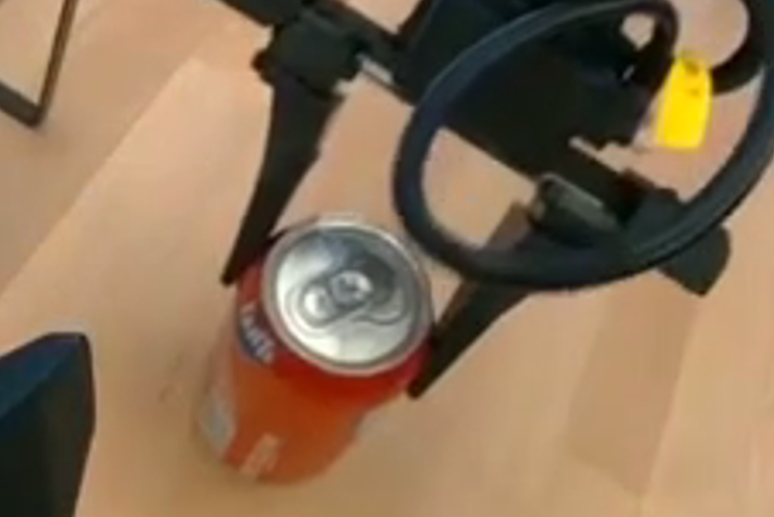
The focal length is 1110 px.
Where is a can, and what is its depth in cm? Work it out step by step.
Pixel: (330, 326)
Opposite edges: (241, 280), (372, 411)
Size in pixels = √((372 − 241)² + (411 − 280)²) = 185 px
Physical size ≈ 5.7 cm
Depth = focal length × physical size / size in pixels = 1110 × 5.7 / 185 = 34.2 cm
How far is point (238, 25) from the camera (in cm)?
54.0
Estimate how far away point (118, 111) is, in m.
0.492
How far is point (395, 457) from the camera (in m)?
0.462
